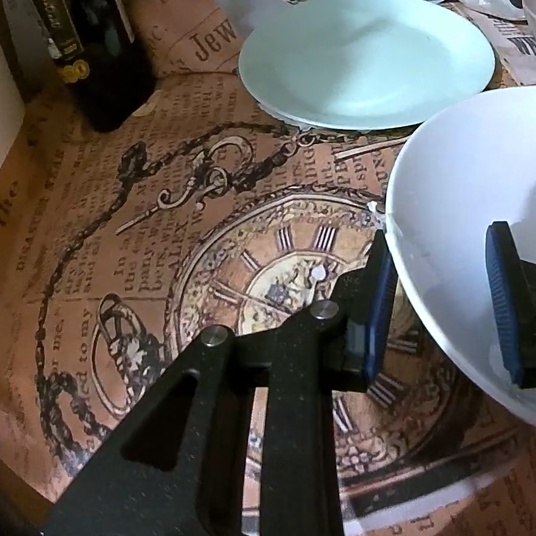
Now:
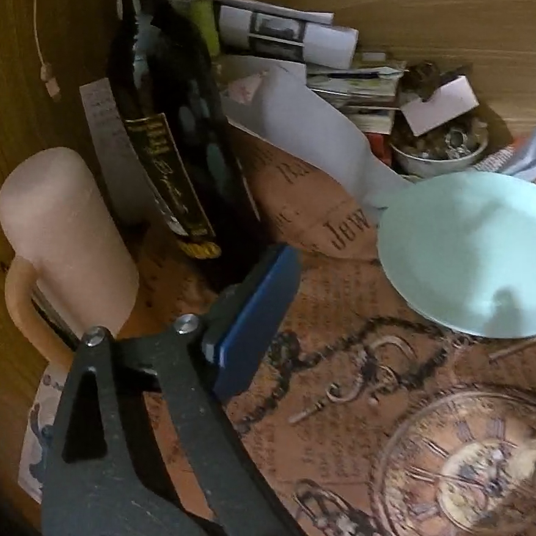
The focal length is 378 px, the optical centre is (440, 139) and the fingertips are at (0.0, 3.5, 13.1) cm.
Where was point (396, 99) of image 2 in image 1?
out of view
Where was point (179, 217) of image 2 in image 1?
[54, 36]
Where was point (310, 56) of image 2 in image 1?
out of view
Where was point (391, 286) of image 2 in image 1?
[246, 91]
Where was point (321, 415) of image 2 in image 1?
[146, 223]
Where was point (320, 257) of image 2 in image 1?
[188, 75]
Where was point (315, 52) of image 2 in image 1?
out of view
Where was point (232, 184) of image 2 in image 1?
[103, 0]
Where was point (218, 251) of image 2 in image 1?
[87, 70]
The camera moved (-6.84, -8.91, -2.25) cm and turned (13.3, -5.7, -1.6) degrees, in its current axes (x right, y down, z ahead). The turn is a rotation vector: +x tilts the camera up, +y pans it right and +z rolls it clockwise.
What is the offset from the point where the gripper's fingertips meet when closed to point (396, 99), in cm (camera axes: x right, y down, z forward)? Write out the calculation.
Match in image 1: out of view, so can't triangulate
Estimated depth ≈ 33.2 cm
Right of the camera = (x - centre x) · depth / focal length = (396 - 440) · 33.2 / 378 = -3.9 cm
Down from the camera = (y - centre y) · depth / focal length = (99 - 139) · 33.2 / 378 = -3.5 cm
Offset = (right, down, depth) - fingertips = (-3.9, -3.5, 33.2) - (0.0, 3.5, 13.1) = (-3.9, -7.0, 20.1) cm
Is that point where the fingertips would close? no
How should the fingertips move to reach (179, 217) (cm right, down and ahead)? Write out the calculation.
Match in image 1: (54, 36)
Lens distortion: too large to triangulate
Estimated depth ≈ 20.0 cm
Right of the camera ≈ -17.1 cm
Down from the camera ≈ 5.2 cm
Offset = (right, down, depth) - fingertips = (-17.1, 5.2, 20.0) - (0.0, 3.5, 13.1) = (-17.1, 1.7, 6.9) cm
Is that point where the fingertips would close? no
